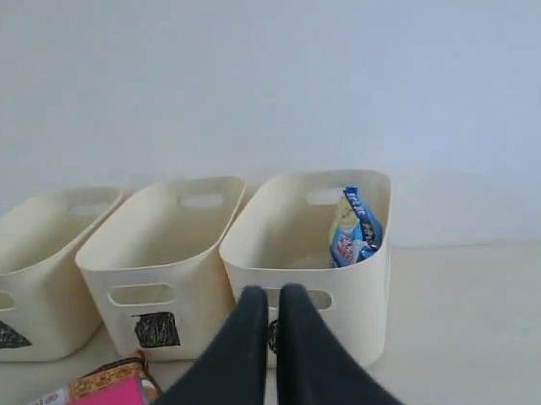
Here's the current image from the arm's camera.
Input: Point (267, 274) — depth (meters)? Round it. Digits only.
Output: 0.47
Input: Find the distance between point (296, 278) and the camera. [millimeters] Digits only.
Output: 456
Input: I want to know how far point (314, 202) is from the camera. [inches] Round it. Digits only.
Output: 27
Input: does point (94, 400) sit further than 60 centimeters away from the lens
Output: No
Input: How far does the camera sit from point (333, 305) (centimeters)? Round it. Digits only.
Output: 47
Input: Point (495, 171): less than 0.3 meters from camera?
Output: No
